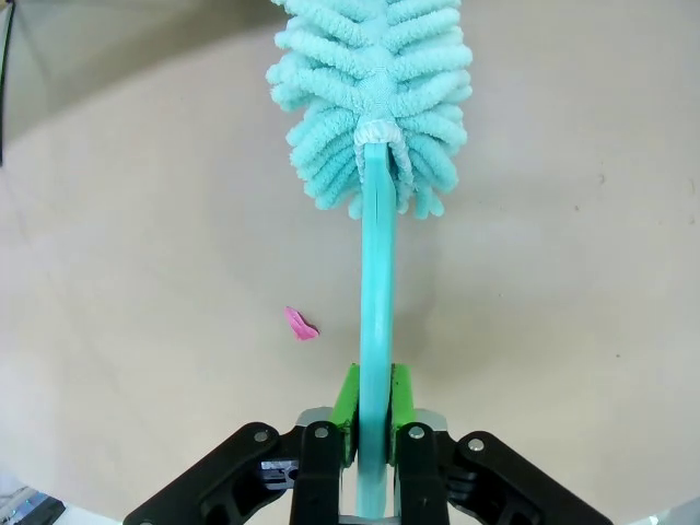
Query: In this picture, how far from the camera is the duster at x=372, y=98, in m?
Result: ~0.125 meters
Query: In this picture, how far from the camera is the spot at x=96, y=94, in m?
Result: ~0.239 meters
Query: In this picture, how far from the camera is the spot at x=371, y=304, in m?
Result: ~0.120 meters
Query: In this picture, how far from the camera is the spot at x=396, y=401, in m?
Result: ~0.118 meters
